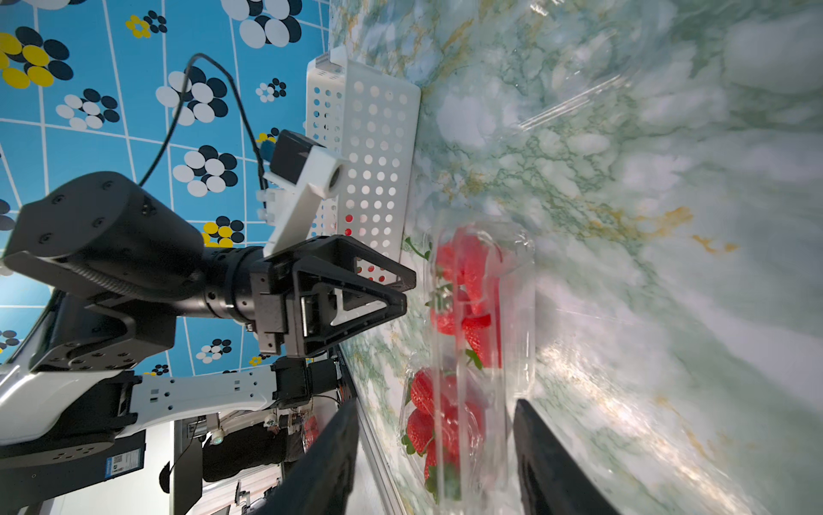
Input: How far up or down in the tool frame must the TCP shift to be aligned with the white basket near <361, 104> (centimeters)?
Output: up by 8.4 centimeters
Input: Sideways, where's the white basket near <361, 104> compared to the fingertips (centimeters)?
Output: left by 6.2 centimeters
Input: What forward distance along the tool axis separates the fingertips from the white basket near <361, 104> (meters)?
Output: 0.226 meters
